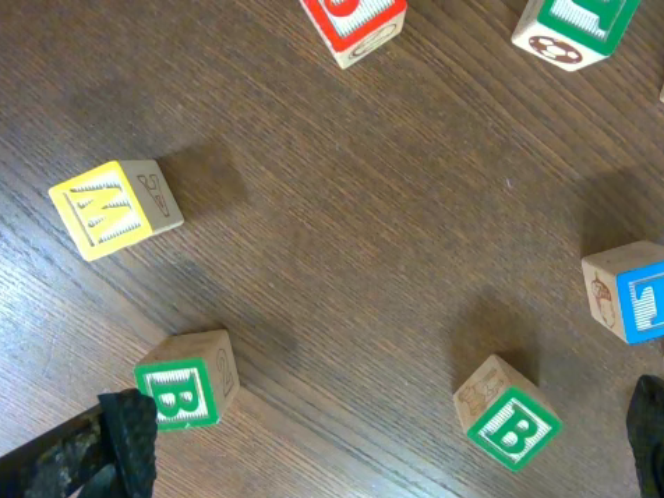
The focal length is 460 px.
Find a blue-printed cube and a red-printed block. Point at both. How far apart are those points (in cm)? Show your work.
Blue-printed cube: pixel (639, 276), depth ≈ 17.4 cm
Red-printed block: pixel (357, 23), depth ≈ 15.6 cm
Difference in the image plane ≈ 14.0 cm
Depth difference = 17.4 - 15.6 = 1.8 cm
Distance = sqrt(difference in the image plane^2 + depth difference^2) = sqrt(14.0^2 + 1.8^2) = 14.1 cm
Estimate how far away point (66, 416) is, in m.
0.219
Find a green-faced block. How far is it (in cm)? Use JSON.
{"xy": [509, 420], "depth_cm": 18.7}
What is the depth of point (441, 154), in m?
0.196
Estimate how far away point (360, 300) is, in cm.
20.8
